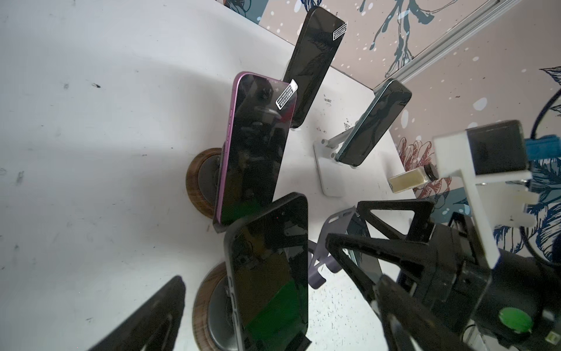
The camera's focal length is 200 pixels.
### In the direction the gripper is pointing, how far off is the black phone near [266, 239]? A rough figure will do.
About 3 cm

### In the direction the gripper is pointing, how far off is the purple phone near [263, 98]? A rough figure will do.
About 13 cm

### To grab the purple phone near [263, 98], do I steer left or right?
Left

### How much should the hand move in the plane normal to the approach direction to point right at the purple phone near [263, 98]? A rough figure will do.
Left 1 cm; up 6 cm

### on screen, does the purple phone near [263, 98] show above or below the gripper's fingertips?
Above

